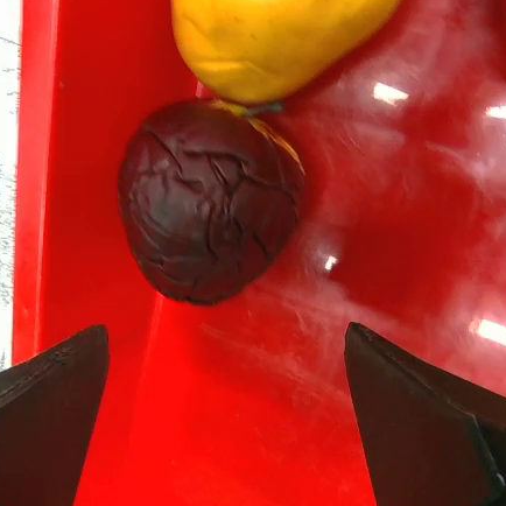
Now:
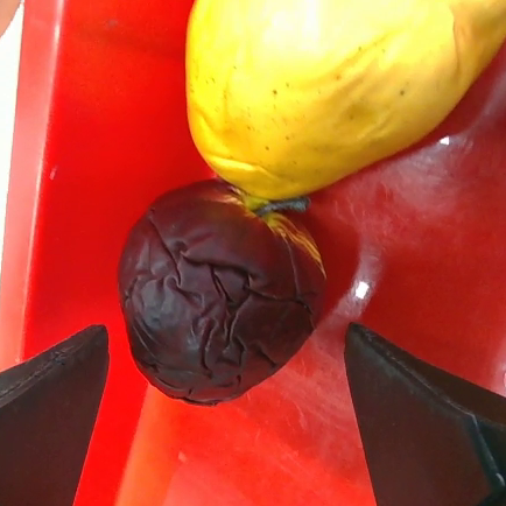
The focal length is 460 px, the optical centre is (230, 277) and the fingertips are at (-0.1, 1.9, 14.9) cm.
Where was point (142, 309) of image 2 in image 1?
[148, 205]
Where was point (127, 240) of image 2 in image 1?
[125, 152]
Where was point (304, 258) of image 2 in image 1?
[285, 155]
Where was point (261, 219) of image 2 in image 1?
[246, 120]
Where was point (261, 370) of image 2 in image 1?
[257, 258]
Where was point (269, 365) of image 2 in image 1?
[263, 254]
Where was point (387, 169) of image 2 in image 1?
[350, 73]
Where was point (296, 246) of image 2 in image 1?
[278, 145]
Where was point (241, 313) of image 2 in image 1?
[238, 195]
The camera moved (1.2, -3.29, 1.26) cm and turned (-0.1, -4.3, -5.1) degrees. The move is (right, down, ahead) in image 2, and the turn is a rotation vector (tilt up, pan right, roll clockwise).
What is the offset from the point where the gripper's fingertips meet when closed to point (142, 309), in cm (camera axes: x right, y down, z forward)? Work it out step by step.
In image 1: (148, 205)
Lens distortion: small
With the camera's turn undone = (148, 205) rotated by (0.1, 4.3, 5.1) degrees = (190, 199)
Shift in y = 199 − 309 = -110 px
Pixels from centre = 199 − 277 = -78 px
Depth = (focal length × move down − pixels from centre × move ahead) / shift = (460 × (-3.29) − (-78) × 1.26) / (-110) = (-1513.4 − (-98.28)) / (-110) = -1415.12 / (-110) = 12.9 cm
Right of the camera = (x − centre x) × depth / focal length = (142 − 230) × 12.9 / 460 = -2.5 cm
Down from the camera = (y − centre y) × depth / focal length = (309 − 277) × 12.9 / 460 = 0.9 cm
From the fingertips = (right, down, depth) − fingertips = (-2.5, 0.9, 12.9) − (-0.1, 1.9, 14.9) = (-2.4, -1.0, -2.0) cm
Between the fingers? no
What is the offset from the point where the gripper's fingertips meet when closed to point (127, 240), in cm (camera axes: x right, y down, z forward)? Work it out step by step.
In image 1: (125, 152)
Lens distortion: small
With the camera's turn undone = (125, 152) rotated by (0.1, 4.3, 5.1) degrees = (172, 146)
Shift in y = 146 − 240 = -94 px
Pixels from centre = 146 − 277 = -131 px
Depth = (focal length × move down − pixels from centre × move ahead) / shift = (460 × (-3.29) − (-131) × 1.26) / (-94) = (-1513.4 − (-165.06)) / (-94) = -1348.34 / (-94) = 14.3 cm
Right of the camera = (x − centre x) × depth / focal length = (127 − 230) × 14.3 / 460 = -3.2 cm
Down from the camera = (y − centre y) × depth / focal length = (240 − 277) × 14.3 / 460 = -1.2 cm
From the fingertips = (right, down, depth) − fingertips = (-3.2, -1.2, 14.3) − (-0.1, 1.9, 14.9) = (-3.1, -3.1, -0.6) cm
Between the fingers? no
